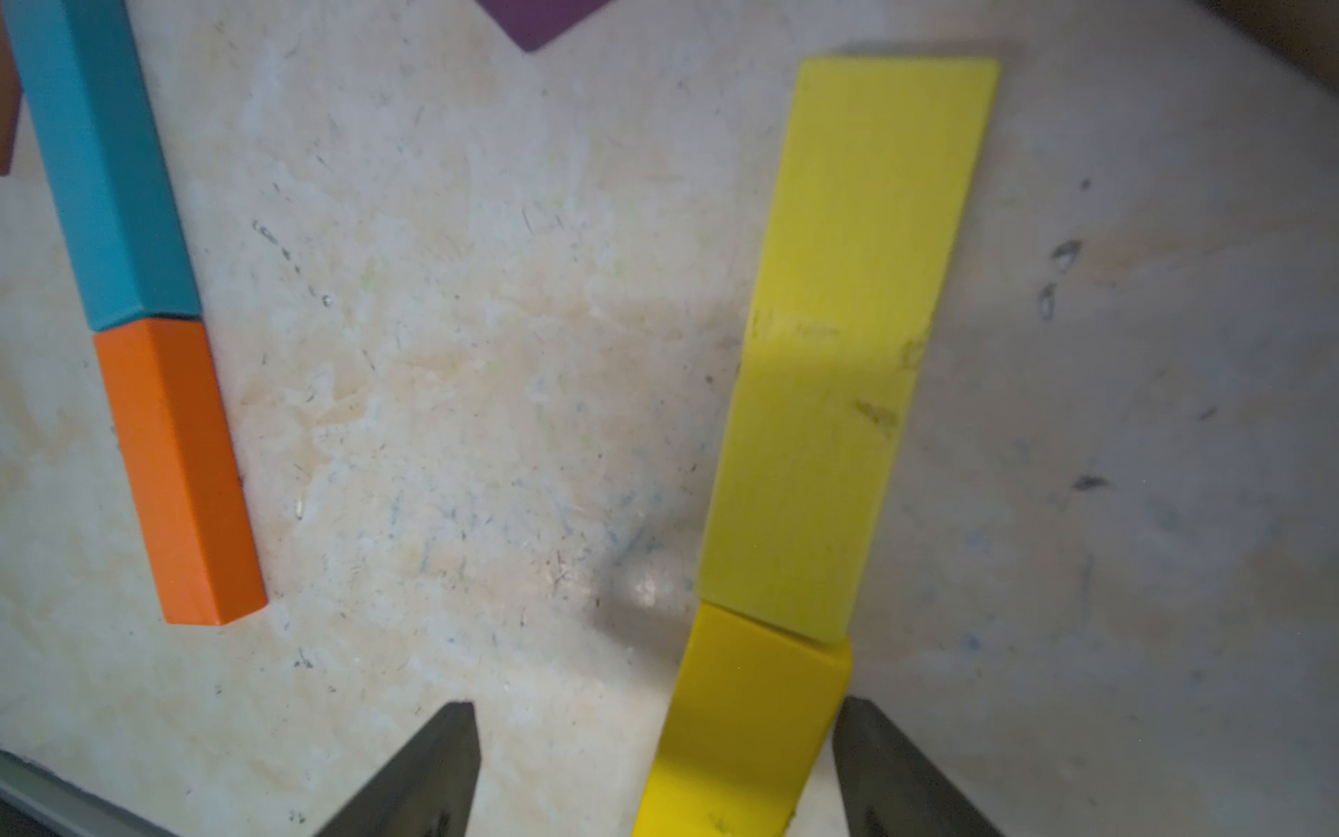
I'd like to know the distance between the pale yellow bar located at (856, 347) and the orange bar located at (182, 471). Answer in m. Answer in JSON.
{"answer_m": 0.19}
For this photo, is the orange bar located at (182, 471) or the pale yellow bar located at (856, 347) closer to the camera? Answer in JSON.
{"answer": "pale yellow bar"}
For this photo, is the deep yellow bar located at (747, 725) or the teal bar located at (102, 159) closer to the camera? Answer in JSON.
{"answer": "deep yellow bar"}
the pale yellow bar located at (856, 347) how wide
Answer in m. Answer in JSON.
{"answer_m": 0.03}
